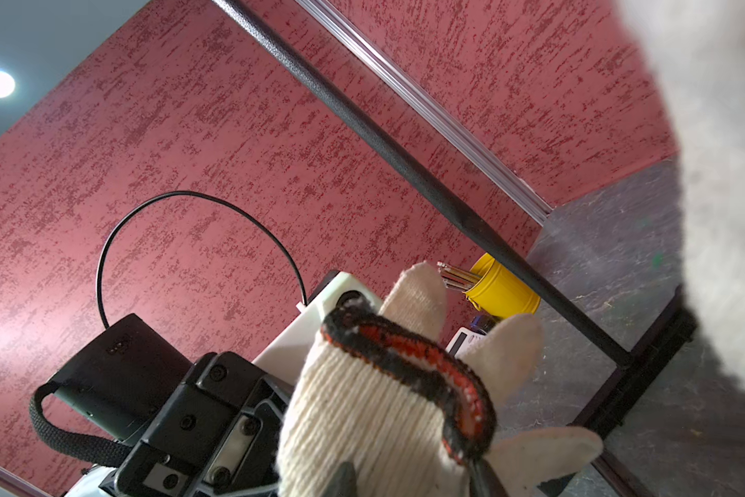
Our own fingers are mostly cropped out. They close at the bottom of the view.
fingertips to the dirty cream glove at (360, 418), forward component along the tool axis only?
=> 9 millimeters.
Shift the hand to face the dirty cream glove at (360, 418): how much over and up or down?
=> 15 millimeters to the left; 13 millimeters up.
